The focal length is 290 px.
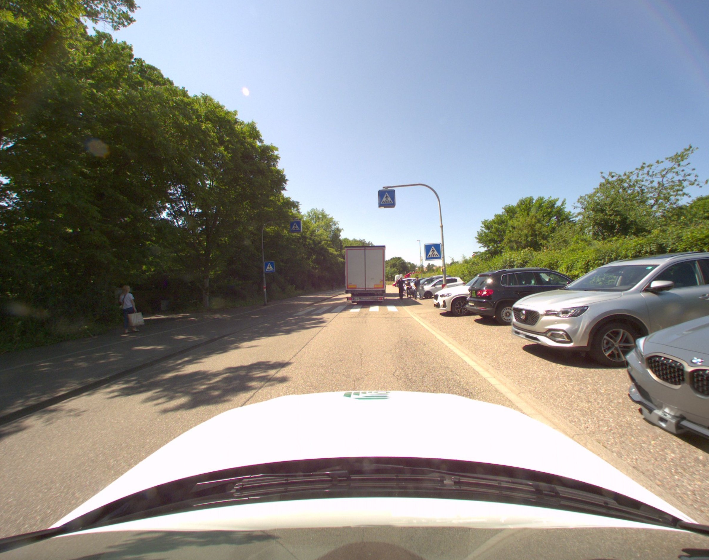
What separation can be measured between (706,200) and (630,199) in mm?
21783

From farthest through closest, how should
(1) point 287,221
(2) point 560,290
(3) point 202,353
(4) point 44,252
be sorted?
1. (1) point 287,221
2. (4) point 44,252
3. (3) point 202,353
4. (2) point 560,290

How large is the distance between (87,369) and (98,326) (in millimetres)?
5676

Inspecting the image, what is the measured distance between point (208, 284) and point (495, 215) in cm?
3320

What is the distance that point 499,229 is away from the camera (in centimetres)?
3233

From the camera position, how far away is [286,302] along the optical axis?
23.6 meters

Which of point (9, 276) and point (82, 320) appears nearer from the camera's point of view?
point (9, 276)

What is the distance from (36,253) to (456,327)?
14.2 meters

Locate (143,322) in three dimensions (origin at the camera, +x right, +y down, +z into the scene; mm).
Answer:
(-7391, 1479, 10335)

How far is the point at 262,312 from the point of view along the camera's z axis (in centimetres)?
1688

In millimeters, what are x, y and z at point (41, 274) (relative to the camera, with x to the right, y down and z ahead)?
(-10083, -182, 9625)

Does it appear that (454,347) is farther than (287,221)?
No

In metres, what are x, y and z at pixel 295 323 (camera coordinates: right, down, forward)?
(-2.27, 1.70, 11.32)

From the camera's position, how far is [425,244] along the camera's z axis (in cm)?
1414

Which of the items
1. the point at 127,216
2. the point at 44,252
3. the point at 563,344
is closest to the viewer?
the point at 563,344

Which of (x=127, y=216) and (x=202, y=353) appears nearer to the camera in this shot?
(x=202, y=353)

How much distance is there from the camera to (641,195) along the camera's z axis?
19.6 m

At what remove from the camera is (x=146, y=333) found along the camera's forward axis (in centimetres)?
1033

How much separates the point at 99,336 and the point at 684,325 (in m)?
13.8

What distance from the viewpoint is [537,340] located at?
4.86 meters

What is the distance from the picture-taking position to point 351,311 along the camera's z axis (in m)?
14.7

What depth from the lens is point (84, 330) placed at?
955 cm

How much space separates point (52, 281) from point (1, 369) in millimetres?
5386
